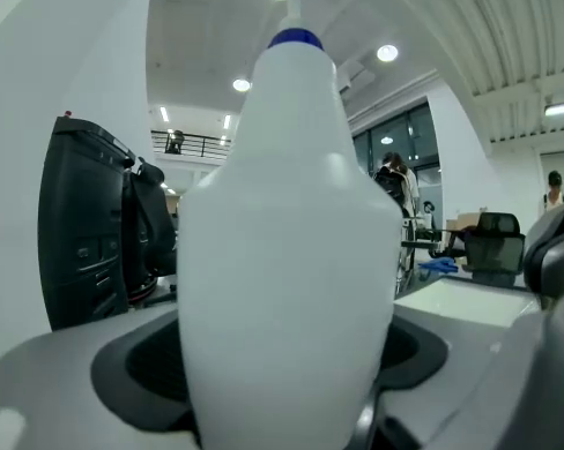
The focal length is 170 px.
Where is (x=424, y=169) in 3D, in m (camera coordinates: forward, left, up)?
(4.007, -4.051, 1.576)

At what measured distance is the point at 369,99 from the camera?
4787 millimetres

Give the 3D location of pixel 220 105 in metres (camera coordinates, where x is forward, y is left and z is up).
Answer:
(5.465, 2.281, 4.412)

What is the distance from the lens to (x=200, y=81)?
454.3cm

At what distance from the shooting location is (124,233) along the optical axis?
0.859 meters

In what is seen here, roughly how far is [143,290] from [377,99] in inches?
278.84

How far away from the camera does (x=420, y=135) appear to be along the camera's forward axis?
13.203 ft

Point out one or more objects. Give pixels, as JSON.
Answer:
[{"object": "bottle", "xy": [288, 271]}]

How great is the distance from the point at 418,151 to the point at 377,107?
6.905ft

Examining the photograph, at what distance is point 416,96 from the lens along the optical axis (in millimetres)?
3481

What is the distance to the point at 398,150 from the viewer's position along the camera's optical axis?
15.710 feet

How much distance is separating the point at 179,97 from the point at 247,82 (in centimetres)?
257.2

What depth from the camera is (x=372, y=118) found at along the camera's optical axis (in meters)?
5.107

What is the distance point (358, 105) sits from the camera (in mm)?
5252
